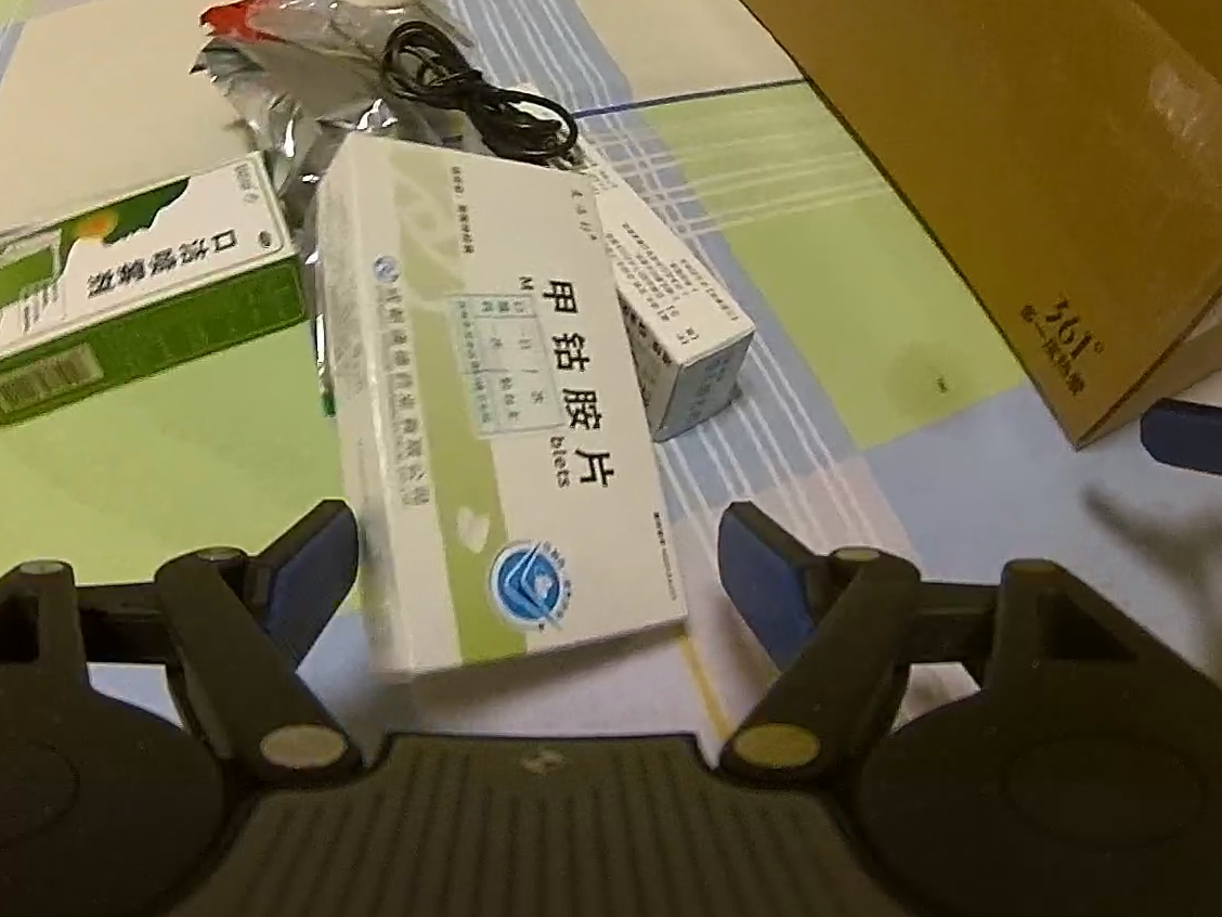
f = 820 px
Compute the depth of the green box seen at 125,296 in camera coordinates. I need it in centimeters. Approximately 22 centimeters.
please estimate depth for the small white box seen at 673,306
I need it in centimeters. Approximately 22 centimeters.
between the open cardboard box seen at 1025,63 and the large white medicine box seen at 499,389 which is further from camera The more distant is the open cardboard box.
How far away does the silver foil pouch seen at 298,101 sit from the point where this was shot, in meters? Somewhere near 0.24 meters.
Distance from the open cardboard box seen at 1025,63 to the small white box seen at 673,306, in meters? approx 0.14 meters
